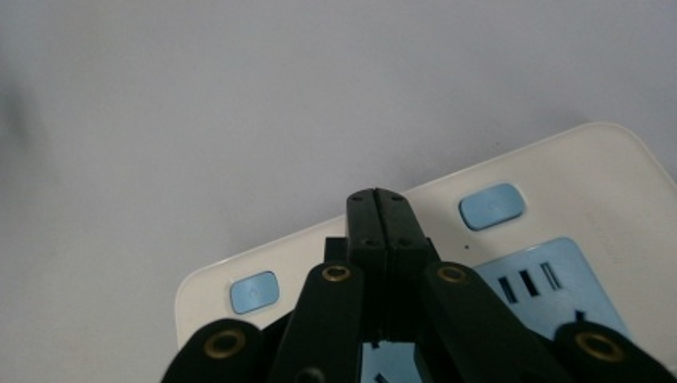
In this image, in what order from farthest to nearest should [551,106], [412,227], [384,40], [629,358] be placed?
[384,40] → [551,106] → [412,227] → [629,358]

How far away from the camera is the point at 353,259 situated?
0.075 metres

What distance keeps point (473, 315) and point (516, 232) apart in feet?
0.193

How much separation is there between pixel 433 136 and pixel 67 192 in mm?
208

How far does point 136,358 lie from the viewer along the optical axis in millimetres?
156

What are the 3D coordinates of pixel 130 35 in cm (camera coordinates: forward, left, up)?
(23.6, 14.2, 10.7)

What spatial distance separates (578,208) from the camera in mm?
103

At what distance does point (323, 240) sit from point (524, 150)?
7.3 cm

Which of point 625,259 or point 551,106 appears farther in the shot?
point 551,106

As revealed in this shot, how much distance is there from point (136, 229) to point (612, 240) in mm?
201

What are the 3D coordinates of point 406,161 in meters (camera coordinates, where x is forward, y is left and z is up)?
(0.153, -0.030, 0.013)

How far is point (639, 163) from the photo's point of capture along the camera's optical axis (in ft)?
0.340

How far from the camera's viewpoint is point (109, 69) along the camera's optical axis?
0.754 feet

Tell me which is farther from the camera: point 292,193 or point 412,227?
point 292,193

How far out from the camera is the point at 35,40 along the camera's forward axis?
0.264 metres

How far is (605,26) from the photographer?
14.9cm

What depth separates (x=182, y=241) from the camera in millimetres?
170

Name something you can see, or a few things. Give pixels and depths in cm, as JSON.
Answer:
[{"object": "strip", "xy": [607, 176], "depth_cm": 10.4}]
